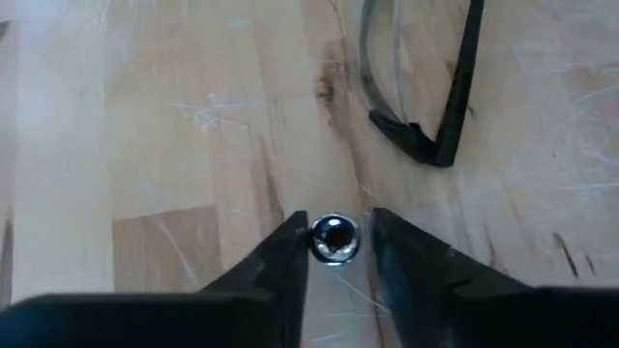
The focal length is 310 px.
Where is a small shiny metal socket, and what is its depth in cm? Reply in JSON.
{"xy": [334, 233], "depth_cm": 9.5}
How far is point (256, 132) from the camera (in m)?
0.122
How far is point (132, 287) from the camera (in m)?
0.117
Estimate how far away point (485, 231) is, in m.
0.105
